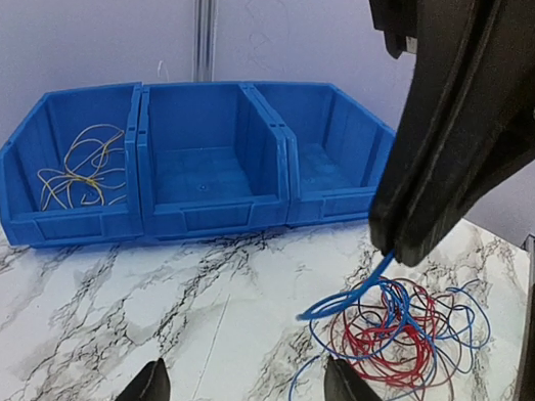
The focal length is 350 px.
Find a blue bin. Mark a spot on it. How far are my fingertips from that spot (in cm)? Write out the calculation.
Where the fingertips would meet: pixel (247, 377), depth ≈ 9.3 cm
Blue bin: pixel (211, 147), depth ≈ 55.1 cm
Forward = object depth - fingertip depth = 55.1 - 9.3 = 45.8 cm
Right of the fingertips ≈ -5.3 cm
Down from the fingertips ≈ -13.4 cm
Total distance = √(forward² + right² + down²) = √(45.8² + (-5.3)² + (-13.4)²) = 48.0 cm
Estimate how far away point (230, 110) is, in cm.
52.2
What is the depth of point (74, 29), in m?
0.484
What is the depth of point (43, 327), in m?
0.267
